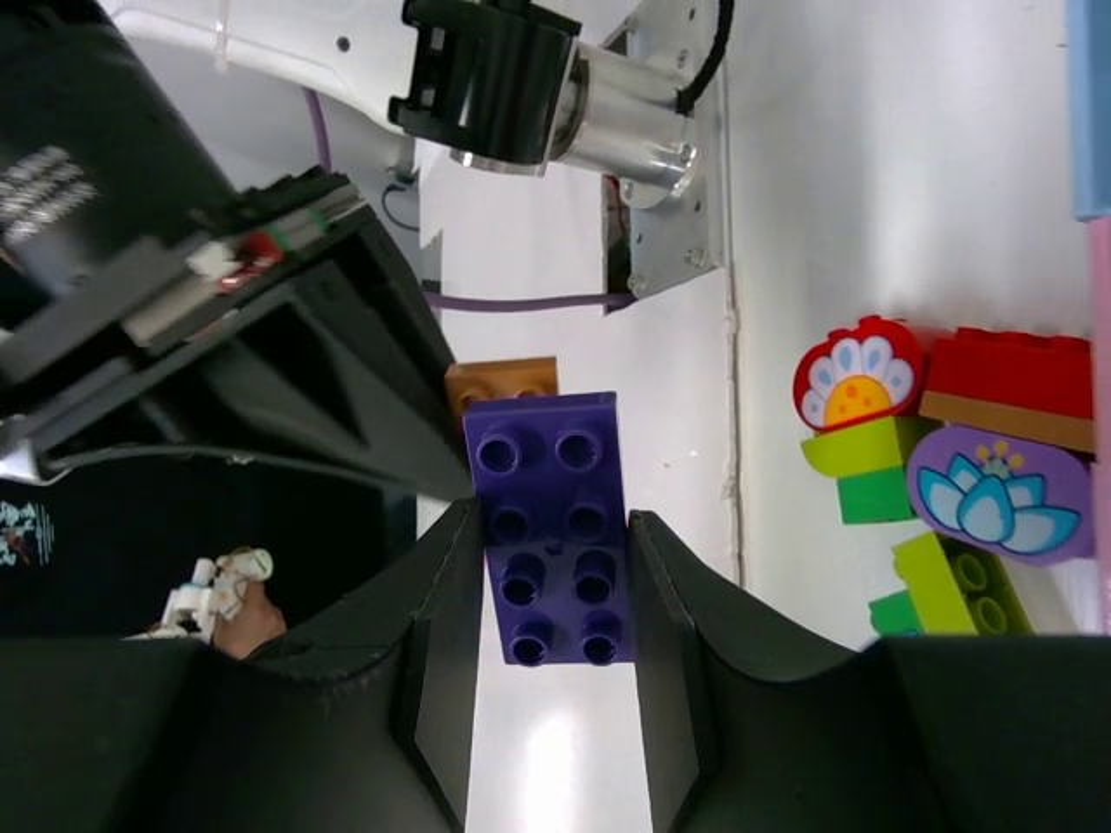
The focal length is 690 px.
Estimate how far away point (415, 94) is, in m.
0.34
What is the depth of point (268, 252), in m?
0.16
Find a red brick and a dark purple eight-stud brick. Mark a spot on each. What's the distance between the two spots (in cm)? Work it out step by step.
Red brick: at (1016, 370), depth ≈ 21.9 cm
Dark purple eight-stud brick: at (552, 521), depth ≈ 14.4 cm
Difference across the image ≈ 15.3 cm
Depth difference = 21.9 - 14.4 = 7.5 cm
Distance = sqrt(difference across the image^2 + depth difference^2) = sqrt(15.3^2 + 7.5^2) = 17.0 cm
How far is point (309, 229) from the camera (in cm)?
16.8
